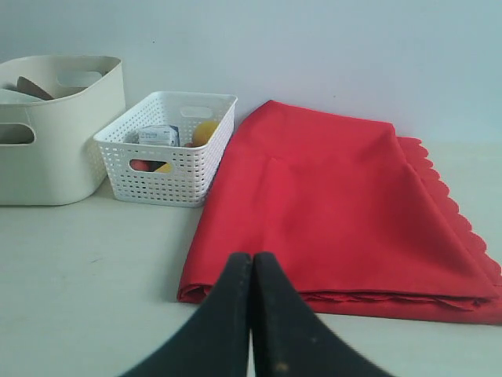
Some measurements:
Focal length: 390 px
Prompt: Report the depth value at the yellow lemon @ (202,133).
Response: About 59.6 cm from the camera.

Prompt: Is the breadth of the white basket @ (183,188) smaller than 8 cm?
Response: Nope.

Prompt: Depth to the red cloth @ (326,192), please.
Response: The camera is 52.0 cm from the red cloth @ (326,192).

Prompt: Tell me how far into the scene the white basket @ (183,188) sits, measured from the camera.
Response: Estimated at 48.8 cm.

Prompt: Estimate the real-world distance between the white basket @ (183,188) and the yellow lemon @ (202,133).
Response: I'd say 13.6 cm.

